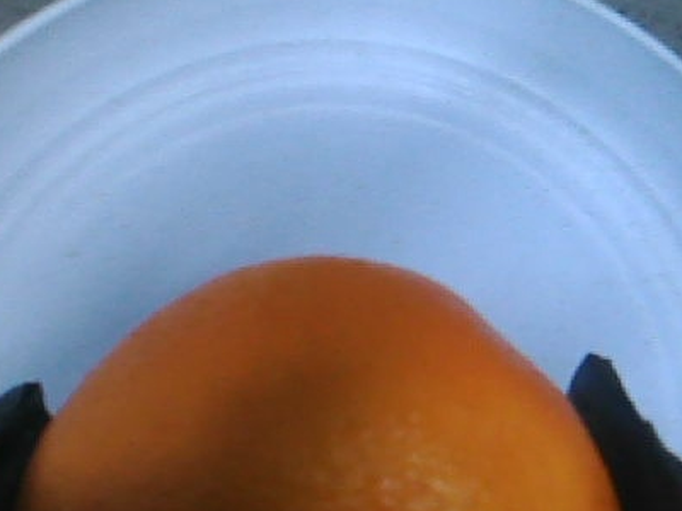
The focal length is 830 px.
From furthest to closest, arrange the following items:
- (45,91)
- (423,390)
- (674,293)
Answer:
(674,293) > (45,91) > (423,390)

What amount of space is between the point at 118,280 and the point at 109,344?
1.5 centimetres

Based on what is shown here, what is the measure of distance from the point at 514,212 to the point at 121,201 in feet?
0.313

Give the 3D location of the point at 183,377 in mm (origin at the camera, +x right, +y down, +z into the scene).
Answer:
(-17, 13, 87)

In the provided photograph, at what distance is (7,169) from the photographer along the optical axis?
18.3cm

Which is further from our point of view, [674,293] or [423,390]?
[674,293]

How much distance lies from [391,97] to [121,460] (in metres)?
0.144

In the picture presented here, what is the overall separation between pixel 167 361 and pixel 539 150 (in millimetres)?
143

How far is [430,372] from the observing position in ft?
0.281

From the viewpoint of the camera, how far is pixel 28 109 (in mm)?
183

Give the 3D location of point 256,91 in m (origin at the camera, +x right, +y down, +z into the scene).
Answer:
(-0.021, -0.040, 0.204)

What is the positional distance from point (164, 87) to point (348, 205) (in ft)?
0.170

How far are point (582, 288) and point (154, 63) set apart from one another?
0.116m

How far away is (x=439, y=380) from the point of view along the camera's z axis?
8.5cm

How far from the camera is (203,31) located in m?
0.197

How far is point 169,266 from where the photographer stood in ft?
0.640

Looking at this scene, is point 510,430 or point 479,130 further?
point 479,130

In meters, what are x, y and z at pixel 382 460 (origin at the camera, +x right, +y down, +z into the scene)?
(0.004, 0.019, 0.078)

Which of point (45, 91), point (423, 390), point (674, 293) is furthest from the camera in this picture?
point (674, 293)

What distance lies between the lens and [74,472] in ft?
0.284

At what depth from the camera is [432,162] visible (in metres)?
0.210

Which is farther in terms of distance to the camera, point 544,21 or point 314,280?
point 544,21

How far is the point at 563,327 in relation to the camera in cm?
20.4
